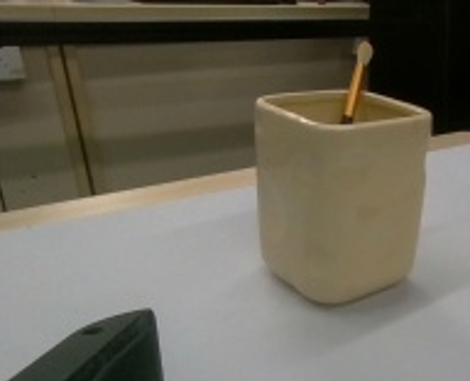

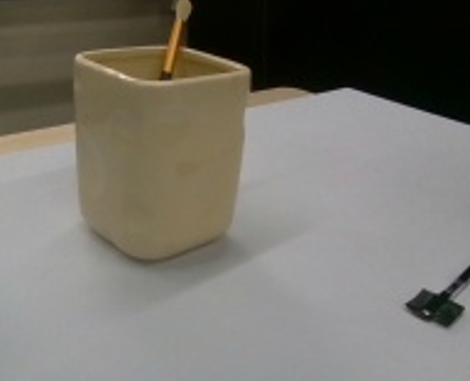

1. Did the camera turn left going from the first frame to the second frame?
no
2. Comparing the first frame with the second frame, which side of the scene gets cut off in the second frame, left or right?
left
